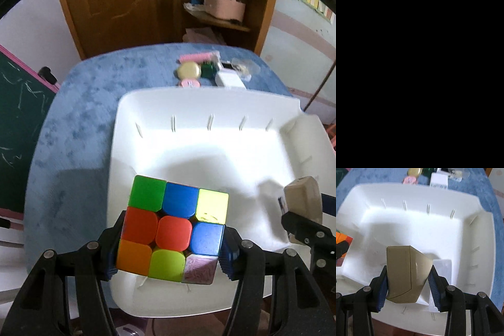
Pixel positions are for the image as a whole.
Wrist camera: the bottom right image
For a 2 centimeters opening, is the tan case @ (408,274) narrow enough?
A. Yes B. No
B
